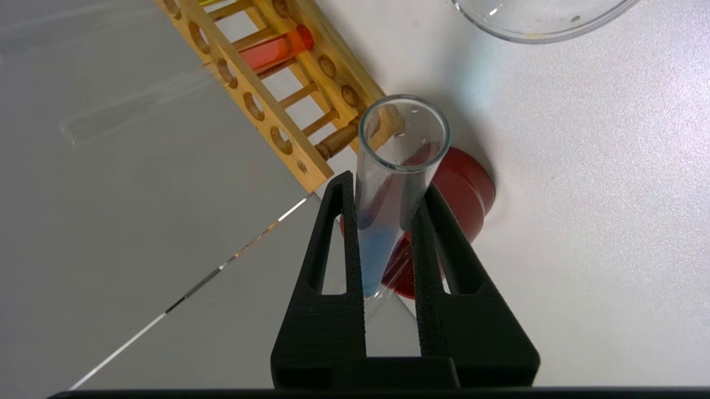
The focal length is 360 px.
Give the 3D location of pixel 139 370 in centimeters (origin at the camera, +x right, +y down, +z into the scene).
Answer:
(-21.2, 17.4, 35.4)

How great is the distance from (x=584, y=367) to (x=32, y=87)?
0.602 metres

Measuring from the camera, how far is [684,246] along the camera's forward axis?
196mm

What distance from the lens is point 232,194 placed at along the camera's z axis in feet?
1.409

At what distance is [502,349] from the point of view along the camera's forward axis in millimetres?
68

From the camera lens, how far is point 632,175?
0.191 metres

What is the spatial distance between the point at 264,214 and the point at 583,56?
35.8cm

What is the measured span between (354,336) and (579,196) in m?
0.205

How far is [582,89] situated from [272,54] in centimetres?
19.7

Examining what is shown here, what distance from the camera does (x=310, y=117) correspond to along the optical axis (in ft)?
1.225

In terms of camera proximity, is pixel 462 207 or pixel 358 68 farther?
pixel 358 68

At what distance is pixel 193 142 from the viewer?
0.422 meters

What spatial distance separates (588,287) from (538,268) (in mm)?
35

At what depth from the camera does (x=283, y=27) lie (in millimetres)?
289

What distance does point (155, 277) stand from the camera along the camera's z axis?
0.377m

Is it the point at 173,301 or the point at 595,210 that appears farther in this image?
the point at 173,301

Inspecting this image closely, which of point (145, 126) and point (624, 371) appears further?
point (145, 126)

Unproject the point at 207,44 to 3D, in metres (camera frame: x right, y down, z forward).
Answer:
(-0.102, -0.109, 0.253)

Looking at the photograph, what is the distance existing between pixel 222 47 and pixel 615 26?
0.707 feet

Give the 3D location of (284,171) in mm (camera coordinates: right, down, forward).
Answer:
(-86, -33, 464)

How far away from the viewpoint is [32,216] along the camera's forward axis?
1.131 ft

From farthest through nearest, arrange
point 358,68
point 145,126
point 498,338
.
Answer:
point 145,126
point 358,68
point 498,338

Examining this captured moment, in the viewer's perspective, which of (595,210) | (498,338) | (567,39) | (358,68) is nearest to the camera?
(498,338)
